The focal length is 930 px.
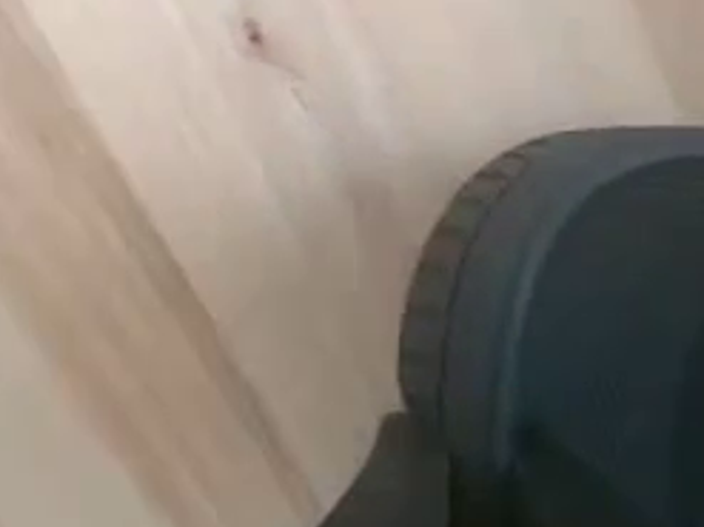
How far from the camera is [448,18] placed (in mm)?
157

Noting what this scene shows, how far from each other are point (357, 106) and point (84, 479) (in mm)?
75

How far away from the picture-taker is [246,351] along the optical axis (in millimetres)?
154

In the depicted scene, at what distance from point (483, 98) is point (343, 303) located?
1.68 inches

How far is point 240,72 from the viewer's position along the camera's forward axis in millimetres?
150

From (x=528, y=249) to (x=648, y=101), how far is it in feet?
0.284

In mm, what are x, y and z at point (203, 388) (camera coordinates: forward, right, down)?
(153, -24, 21)

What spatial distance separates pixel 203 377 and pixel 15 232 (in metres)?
0.037

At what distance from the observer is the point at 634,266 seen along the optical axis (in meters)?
0.113

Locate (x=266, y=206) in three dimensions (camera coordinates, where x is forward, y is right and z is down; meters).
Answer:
(0.153, -0.014, -0.009)

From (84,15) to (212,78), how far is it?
2.1cm

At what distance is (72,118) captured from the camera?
14.5cm

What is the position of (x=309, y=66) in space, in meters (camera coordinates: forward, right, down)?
(0.153, -0.007, -0.032)

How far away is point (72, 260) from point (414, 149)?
5.8cm

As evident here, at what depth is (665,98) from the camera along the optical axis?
0.168 meters

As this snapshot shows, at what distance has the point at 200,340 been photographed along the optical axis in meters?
0.152

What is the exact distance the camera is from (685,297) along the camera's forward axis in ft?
0.380

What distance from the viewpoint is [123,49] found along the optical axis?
14.6 cm
